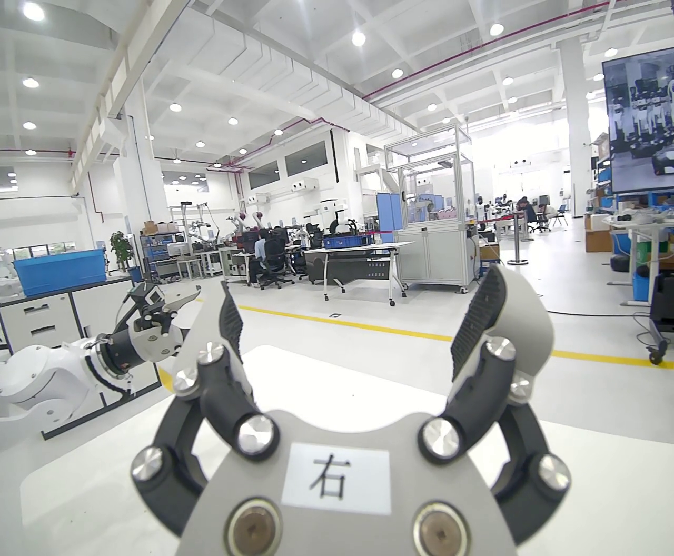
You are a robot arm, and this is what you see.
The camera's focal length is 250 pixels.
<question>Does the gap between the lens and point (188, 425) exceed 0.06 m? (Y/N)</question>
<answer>Y.</answer>
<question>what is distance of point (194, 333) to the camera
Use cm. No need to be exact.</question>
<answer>That's 11 cm.</answer>
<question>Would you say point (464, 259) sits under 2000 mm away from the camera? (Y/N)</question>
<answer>N.</answer>
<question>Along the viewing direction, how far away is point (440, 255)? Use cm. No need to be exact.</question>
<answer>Its depth is about 344 cm.</answer>
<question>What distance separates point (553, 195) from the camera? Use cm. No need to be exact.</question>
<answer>654 cm.</answer>
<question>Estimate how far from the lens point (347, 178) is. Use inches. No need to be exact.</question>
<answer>Around 267 in.</answer>
